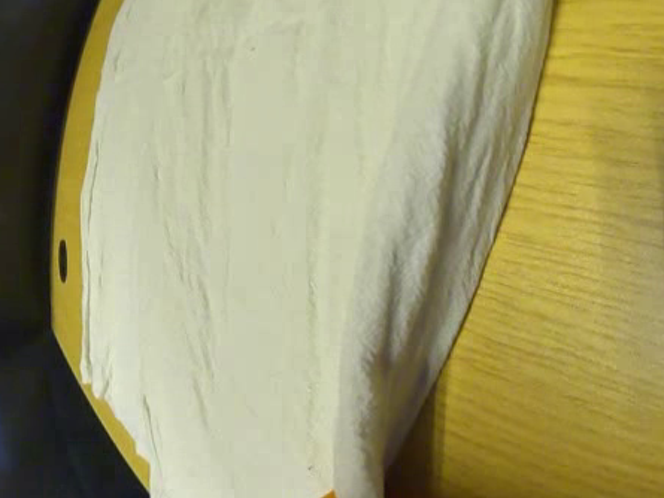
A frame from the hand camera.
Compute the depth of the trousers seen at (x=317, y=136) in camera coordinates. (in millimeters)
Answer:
144 millimeters
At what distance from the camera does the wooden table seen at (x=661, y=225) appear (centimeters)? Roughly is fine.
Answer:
7 centimeters
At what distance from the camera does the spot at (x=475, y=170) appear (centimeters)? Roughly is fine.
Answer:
10 centimeters
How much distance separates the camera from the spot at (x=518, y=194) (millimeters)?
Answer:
97 millimeters
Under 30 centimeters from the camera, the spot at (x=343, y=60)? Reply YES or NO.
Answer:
YES
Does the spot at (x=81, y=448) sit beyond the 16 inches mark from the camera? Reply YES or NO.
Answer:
YES
